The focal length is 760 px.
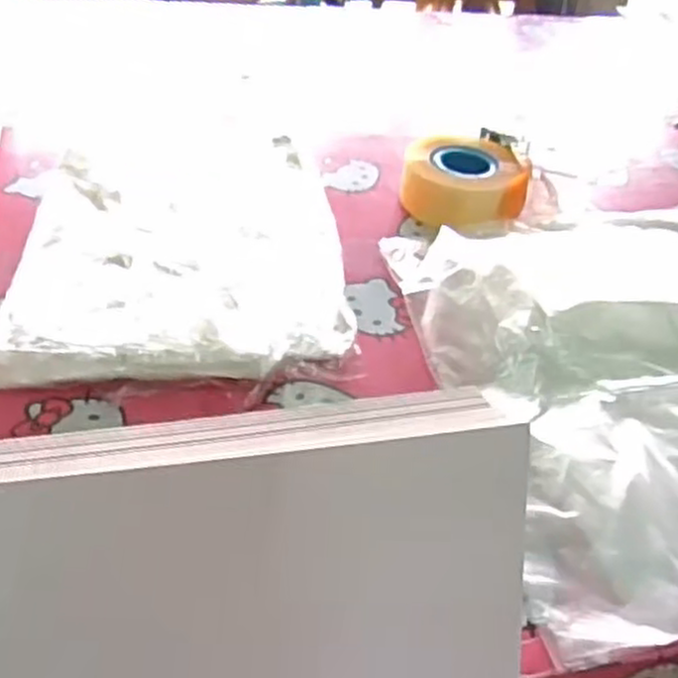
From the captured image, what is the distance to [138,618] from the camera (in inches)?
13.44

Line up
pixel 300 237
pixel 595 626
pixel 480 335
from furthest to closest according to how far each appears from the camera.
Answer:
pixel 300 237 > pixel 480 335 > pixel 595 626

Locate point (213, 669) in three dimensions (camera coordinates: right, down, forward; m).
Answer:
(-0.057, 0.151, 0.352)

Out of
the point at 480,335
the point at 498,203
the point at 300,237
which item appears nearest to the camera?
the point at 480,335

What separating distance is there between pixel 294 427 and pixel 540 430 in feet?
0.898

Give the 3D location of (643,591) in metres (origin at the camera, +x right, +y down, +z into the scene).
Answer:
(0.191, 0.158, 0.469)

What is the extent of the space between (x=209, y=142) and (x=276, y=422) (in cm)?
52.6

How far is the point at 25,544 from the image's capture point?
318mm

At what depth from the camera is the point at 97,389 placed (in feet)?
1.867

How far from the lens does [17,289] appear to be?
62.2cm

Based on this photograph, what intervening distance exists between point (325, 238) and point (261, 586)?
415 millimetres

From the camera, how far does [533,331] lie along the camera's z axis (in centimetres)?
62.3

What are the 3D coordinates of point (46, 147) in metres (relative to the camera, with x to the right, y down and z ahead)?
(-0.320, -0.210, 0.839)

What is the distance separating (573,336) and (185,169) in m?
0.407

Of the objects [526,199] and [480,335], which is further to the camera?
[526,199]

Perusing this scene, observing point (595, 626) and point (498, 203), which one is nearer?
point (595, 626)

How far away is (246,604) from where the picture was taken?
1.144 ft

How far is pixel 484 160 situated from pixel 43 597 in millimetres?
615

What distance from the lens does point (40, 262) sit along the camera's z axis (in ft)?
2.101

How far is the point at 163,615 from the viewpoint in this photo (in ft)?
1.126

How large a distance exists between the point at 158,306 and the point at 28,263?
133mm

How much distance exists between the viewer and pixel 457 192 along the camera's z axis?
778mm

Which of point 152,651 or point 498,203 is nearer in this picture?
point 152,651
